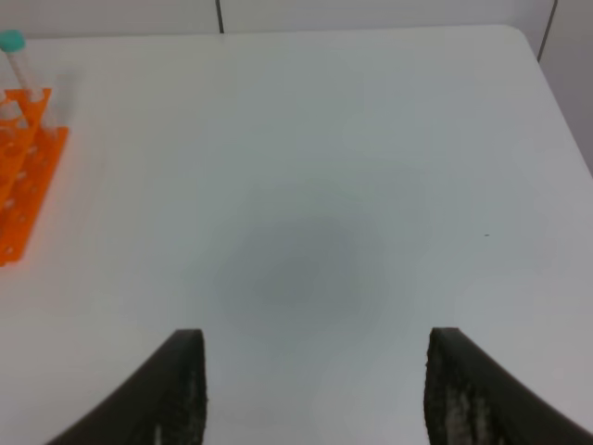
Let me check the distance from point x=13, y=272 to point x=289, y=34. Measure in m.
0.412

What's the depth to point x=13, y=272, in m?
0.450

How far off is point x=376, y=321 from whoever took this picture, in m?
0.417

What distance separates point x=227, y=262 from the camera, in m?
0.455

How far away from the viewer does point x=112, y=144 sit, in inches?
21.7

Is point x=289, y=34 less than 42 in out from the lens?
Yes

